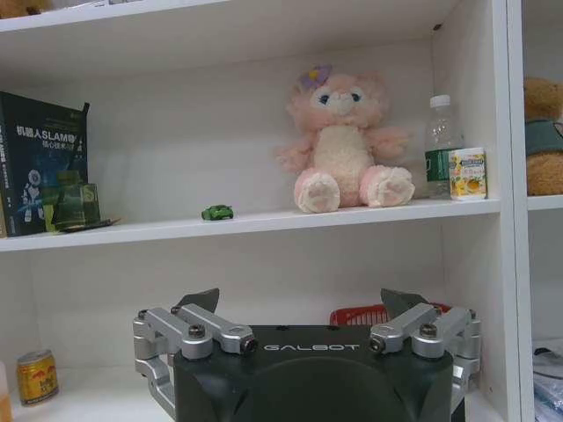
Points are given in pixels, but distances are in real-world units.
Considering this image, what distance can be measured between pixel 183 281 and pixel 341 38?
2.024 feet

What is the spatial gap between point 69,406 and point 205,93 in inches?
27.42

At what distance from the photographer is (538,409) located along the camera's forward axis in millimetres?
535

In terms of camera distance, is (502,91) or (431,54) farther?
(431,54)

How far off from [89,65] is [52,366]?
0.62 meters

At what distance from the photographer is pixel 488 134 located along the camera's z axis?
1.684ft

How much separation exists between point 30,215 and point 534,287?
102.7 cm

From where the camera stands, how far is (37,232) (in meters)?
0.66

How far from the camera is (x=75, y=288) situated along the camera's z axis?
0.82 metres

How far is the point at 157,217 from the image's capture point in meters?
0.79

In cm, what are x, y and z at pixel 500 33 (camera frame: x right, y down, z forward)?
(30.3, -25.5, 47.9)

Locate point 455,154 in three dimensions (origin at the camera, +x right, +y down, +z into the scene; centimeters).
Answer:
(26.5, -9.6, 53.1)

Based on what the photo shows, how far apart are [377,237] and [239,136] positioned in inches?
14.68

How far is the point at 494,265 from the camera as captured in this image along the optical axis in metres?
0.53

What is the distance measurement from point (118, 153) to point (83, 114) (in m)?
0.12

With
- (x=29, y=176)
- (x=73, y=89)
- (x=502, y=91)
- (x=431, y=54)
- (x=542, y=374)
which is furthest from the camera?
(x=73, y=89)

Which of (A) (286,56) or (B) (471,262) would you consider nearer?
(B) (471,262)

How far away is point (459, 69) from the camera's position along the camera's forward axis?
59.1 centimetres

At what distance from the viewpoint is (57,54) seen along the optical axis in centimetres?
62.5

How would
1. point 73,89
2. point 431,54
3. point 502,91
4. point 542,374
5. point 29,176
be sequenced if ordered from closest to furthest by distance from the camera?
point 502,91 < point 542,374 < point 29,176 < point 431,54 < point 73,89

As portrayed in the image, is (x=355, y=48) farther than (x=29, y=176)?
Yes

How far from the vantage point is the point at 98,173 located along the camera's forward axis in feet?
2.61

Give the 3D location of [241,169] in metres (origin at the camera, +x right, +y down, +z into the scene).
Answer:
(-0.091, -0.104, 0.763)
